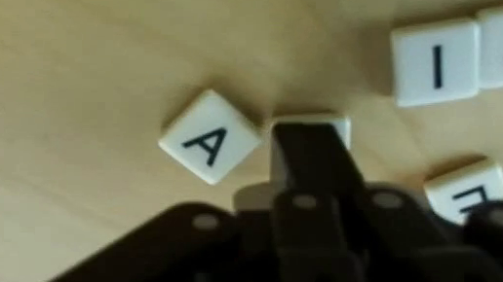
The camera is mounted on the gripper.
Q1. If a visual-servo error is the block at (212, 138)'s pixel position minus the tile at (433, 48)'s, does the x part of that error point right or left? Return JSON.
A1. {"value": "left"}

Q2. Reading the photo row by row from the bottom, which of the tile at (433, 48) or the block at (212, 138) would you reach first? Return JSON.
A2. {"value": "the block"}

Q3. To centre the tile at (433, 48) in the next shot, should the wrist yaw left or right? Return JSON.
A3. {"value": "right"}

